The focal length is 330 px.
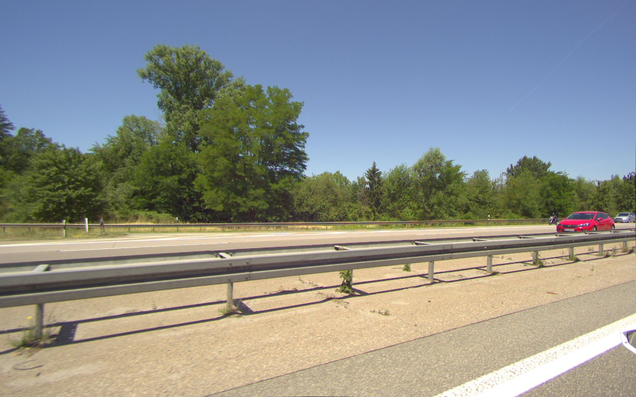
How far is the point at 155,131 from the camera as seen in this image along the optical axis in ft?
228

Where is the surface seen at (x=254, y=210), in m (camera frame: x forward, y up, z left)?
(42.46, -1.26, 8.60)

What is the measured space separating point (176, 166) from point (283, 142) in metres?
20.0

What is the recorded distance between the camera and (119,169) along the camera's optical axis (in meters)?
54.1

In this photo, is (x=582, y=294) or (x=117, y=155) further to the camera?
(x=117, y=155)

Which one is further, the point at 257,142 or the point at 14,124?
the point at 14,124

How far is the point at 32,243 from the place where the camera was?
13.7 meters

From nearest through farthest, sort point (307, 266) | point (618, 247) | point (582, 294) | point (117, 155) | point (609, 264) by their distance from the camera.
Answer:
point (307, 266)
point (582, 294)
point (609, 264)
point (618, 247)
point (117, 155)

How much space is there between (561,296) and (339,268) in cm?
369

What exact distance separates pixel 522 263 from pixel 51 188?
39522 millimetres

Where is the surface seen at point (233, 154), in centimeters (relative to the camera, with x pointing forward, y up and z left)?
(3965, 540, 1058)

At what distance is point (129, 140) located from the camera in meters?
56.9

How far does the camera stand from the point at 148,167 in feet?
169

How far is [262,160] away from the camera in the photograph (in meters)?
41.8

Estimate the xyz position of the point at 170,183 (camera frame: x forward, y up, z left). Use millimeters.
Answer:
(51341, 2699, 23650)

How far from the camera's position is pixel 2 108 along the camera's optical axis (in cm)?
6655

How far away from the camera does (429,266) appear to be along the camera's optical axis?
7.78 m

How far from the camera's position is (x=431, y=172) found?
4295cm

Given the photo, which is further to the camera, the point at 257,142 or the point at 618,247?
the point at 257,142

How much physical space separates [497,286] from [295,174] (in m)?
37.0

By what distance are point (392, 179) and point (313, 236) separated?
86.7 feet

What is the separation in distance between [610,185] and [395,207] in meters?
67.9

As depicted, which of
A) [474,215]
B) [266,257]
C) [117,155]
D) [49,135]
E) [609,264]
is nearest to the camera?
[266,257]
